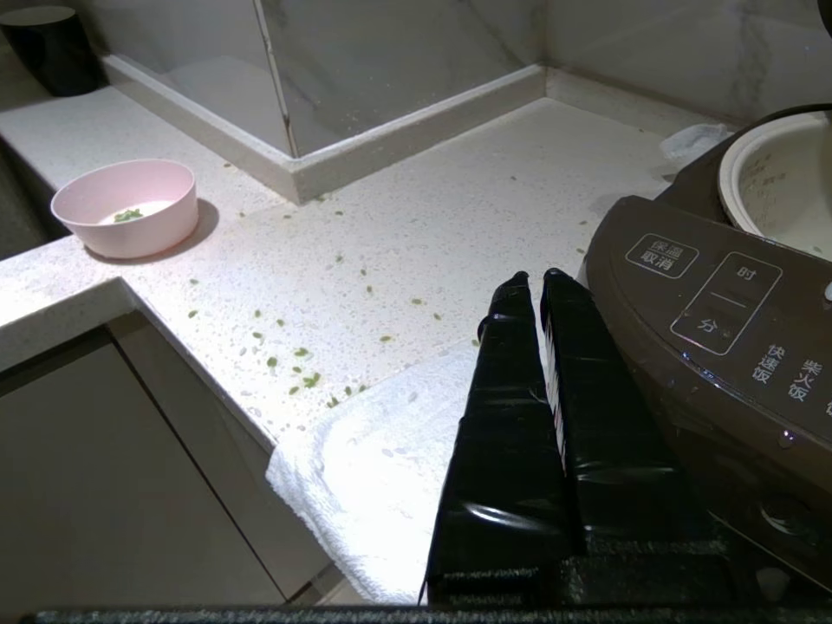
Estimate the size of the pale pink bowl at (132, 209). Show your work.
Physical size ≈ 11.9 cm
Endpoints: (58, 220), (196, 200)
Apparent size = √((196 - 58)² + (220 - 200)²) = 139 px
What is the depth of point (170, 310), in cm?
46.2
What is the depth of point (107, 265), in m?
0.504
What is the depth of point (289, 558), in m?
0.922
